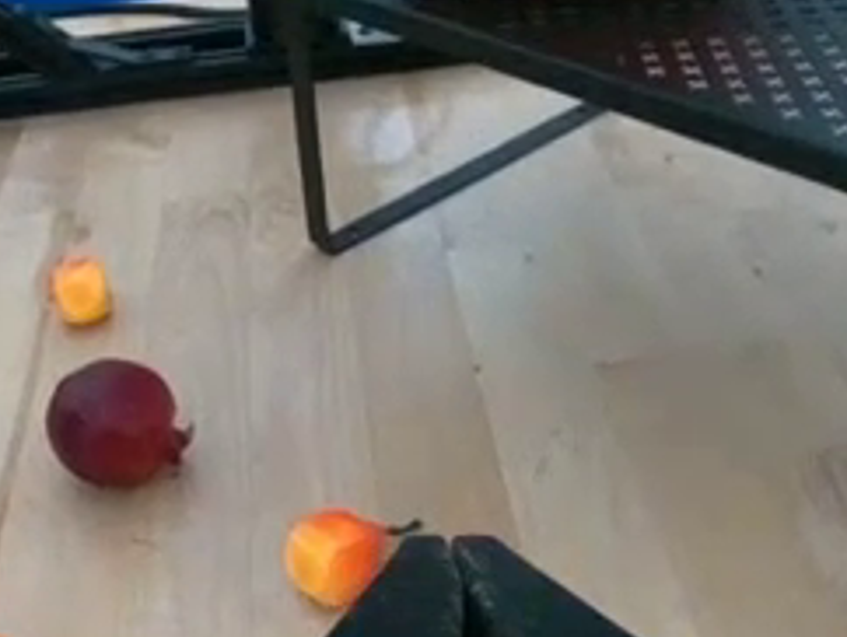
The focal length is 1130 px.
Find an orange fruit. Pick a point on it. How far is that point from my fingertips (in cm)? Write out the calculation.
Where the fingertips would meet: at (441, 582), depth: about 10.9 cm
Orange fruit: at (341, 544), depth: about 37.0 cm
Ahead = object depth - fingertip depth = 37.0 - 10.9 = 26.1 cm
Right of the fingertips: about -0.7 cm
Down from the fingertips: about 3.2 cm
Straight-line distance = sqrt(ahead^2 + right^2 + down^2) = sqrt(26.1^2 + (-0.7)^2 + 3.2^2) = 26.3 cm
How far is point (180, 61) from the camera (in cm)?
70.6
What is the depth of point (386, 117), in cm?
66.2
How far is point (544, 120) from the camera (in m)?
0.641
